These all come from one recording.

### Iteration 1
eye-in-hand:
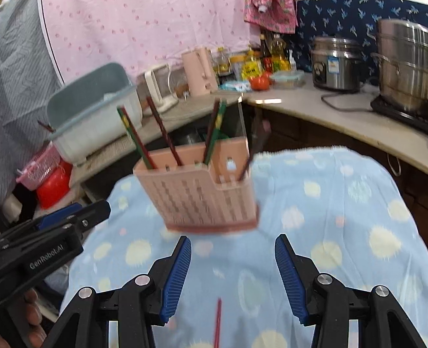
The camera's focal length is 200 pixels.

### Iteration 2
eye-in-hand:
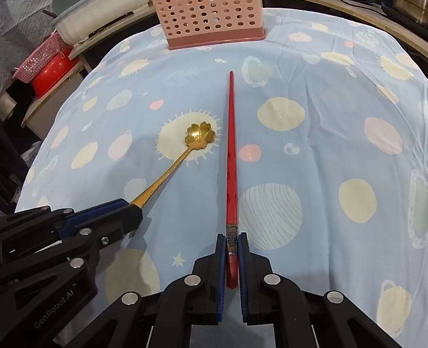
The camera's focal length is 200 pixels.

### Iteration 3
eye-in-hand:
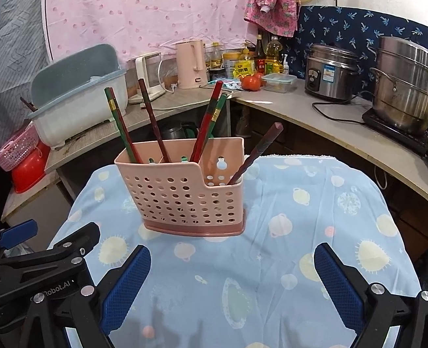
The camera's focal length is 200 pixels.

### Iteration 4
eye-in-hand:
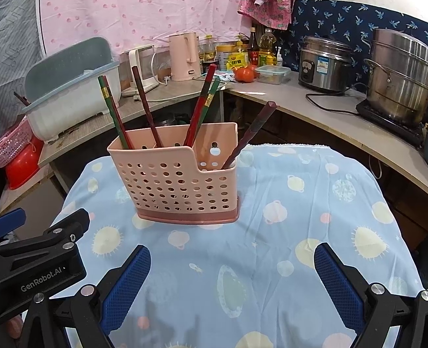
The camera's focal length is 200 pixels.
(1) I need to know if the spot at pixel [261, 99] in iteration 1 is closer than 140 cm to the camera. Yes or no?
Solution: Yes
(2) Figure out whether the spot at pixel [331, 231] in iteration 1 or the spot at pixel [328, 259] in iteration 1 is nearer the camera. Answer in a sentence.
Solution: The spot at pixel [328, 259] in iteration 1 is nearer.
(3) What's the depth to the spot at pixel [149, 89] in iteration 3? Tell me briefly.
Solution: About 82.7 cm.
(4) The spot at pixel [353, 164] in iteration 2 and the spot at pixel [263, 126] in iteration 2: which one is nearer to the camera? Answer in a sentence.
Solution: It's the spot at pixel [353, 164] in iteration 2.
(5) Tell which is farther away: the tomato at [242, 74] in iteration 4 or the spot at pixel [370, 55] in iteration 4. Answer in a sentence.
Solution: The more distant is the tomato at [242, 74] in iteration 4.
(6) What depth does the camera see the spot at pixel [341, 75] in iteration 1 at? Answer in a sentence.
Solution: I'd estimate 68.8 cm.
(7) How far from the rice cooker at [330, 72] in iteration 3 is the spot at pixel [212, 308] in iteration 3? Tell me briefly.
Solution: 92.3 cm or so.
